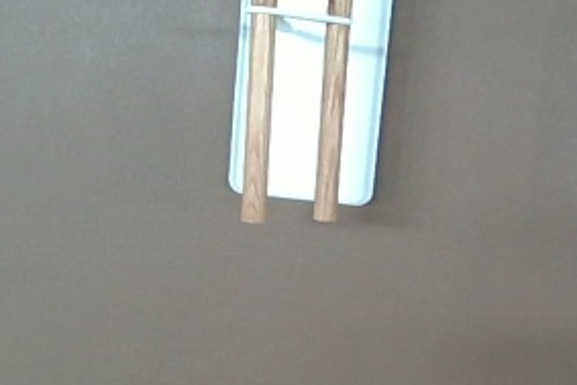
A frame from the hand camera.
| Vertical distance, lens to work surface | 580 mm. |
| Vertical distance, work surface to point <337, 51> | 100 mm. |
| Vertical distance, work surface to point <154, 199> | 0 mm. |
